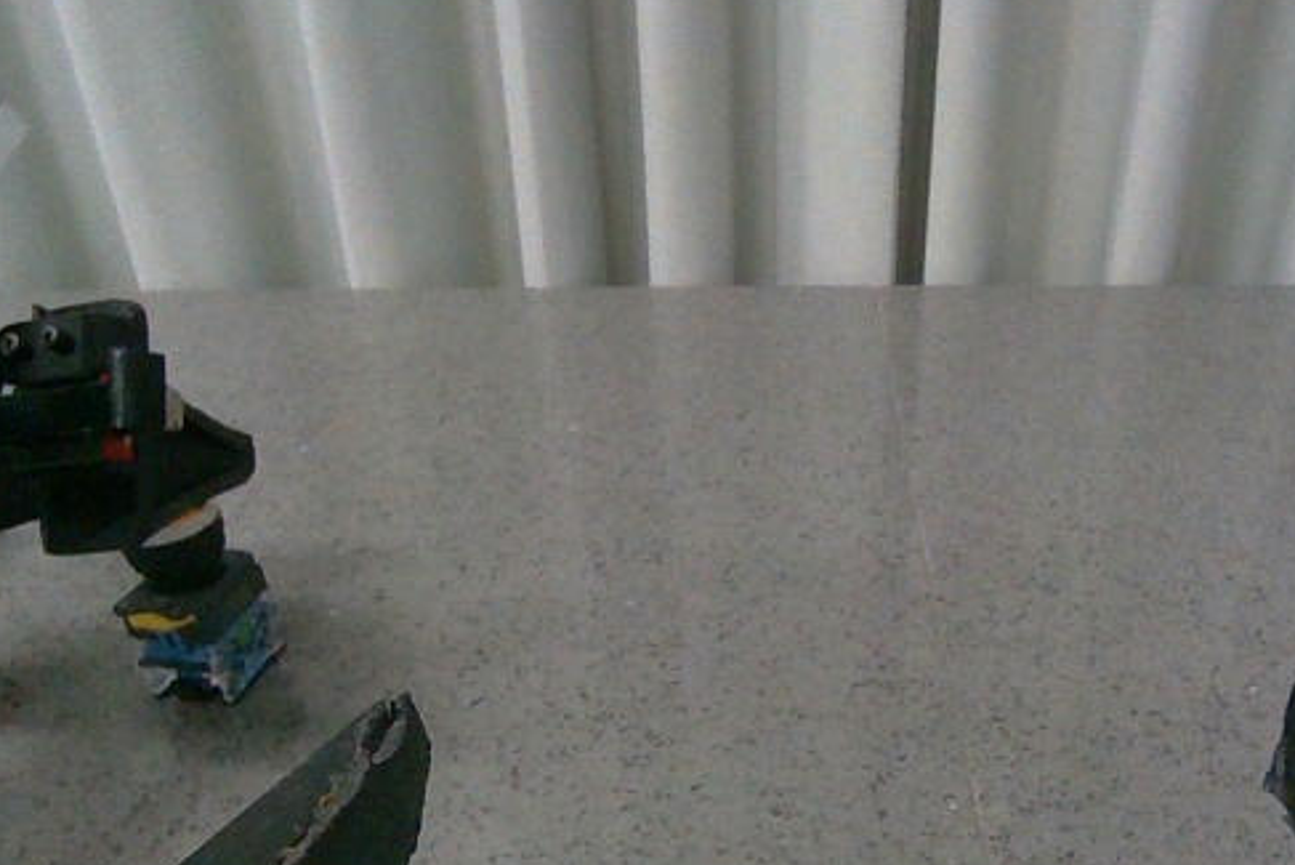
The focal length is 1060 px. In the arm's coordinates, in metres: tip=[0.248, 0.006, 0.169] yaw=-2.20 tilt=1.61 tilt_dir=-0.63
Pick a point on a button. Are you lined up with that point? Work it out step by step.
Button: at (203, 629)
Going straight down, the gripper lands: below the image
Gap right in the image ≈ -0.177 m
Gap up in the image ≈ 0.191 m
Image right, in the arm's axes = (cos(yaw), sin(yaw)) = (cos(-2.20), sin(-2.20)) = (-0.589, -0.808)
Image up, in the arm's axes = (-sin(yaw), cos(yaw)) = (0.808, -0.589)
Move = gap right × image right + gap up × image up = -0.177 × (-0.589, -0.808) + 0.191 × (0.808, -0.589) = (0.259, 0.031) m
New position = tip + move = (0.248, 0.006) + (0.259, 0.031) = (0.507, 0.037) m
Length of the move = √(0.259² + 0.031²) = 0.261 m
Lined up (within 0.02 m)? 0.261 ≥ 0.02, so no
